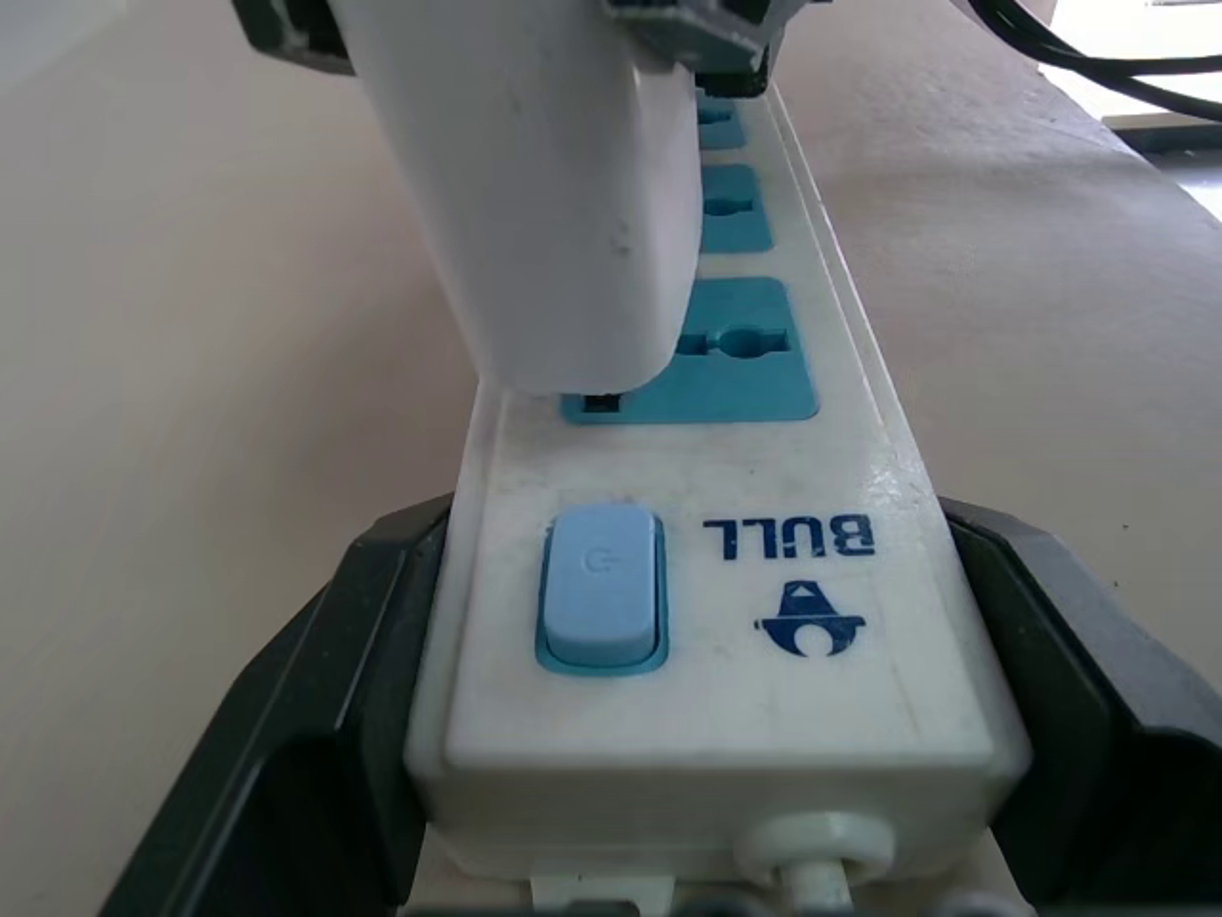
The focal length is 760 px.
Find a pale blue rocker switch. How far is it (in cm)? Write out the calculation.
Pixel: (602, 581)
Opposite edges: (541, 588), (659, 588)
Size in the image = 659 - 541 = 118 px
Real size ≈ 1.2 cm
Depth = focal length × real size / size in the image = 760 × 1.2 / 118 = 7.7 cm
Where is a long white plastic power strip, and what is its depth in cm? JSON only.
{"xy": [762, 574], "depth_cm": 7.7}
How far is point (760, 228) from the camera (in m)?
0.121
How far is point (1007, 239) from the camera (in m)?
0.186
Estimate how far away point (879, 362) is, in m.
0.100
